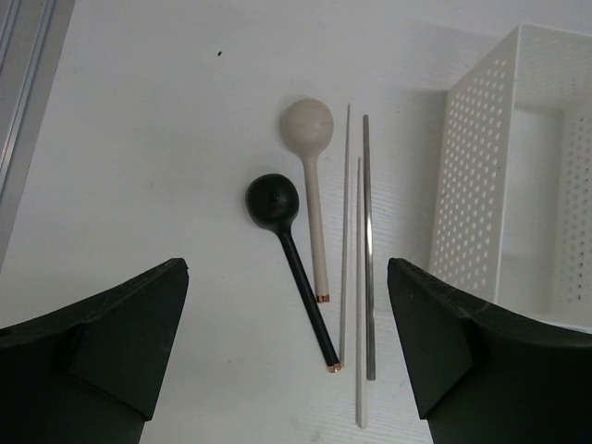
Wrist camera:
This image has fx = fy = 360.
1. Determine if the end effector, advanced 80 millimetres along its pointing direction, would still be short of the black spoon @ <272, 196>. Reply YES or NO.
YES
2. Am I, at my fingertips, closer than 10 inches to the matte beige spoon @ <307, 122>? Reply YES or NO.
YES
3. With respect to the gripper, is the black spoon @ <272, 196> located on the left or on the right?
left
